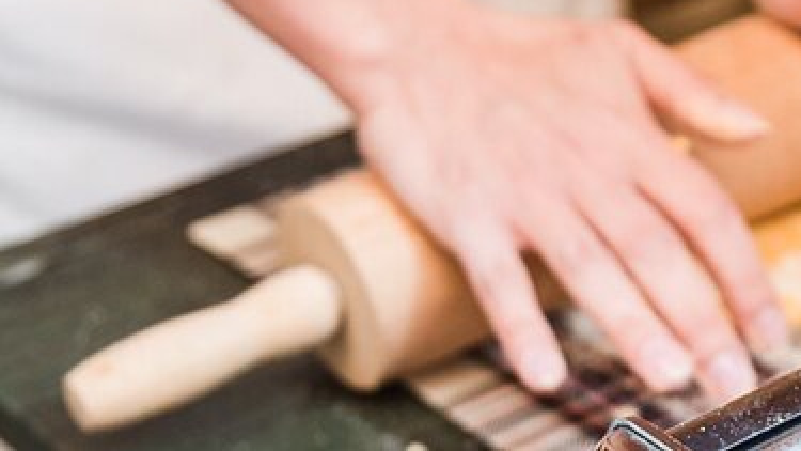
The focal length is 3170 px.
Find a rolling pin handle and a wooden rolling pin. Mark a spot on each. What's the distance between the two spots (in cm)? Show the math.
Rolling pin handle: at (203, 349), depth ≈ 98.0 cm
Wooden rolling pin: at (423, 287), depth ≈ 101.0 cm
Difference in the image plane ≈ 6.7 cm
Depth difference = 101.0 - 98.0 = 3.0 cm
Total distance = √(difference in the image plane² + depth difference²) = √(6.7² + 3.0²) = 7.3 cm
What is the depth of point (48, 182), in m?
1.21
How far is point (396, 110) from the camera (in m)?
1.03
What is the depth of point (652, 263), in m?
1.00
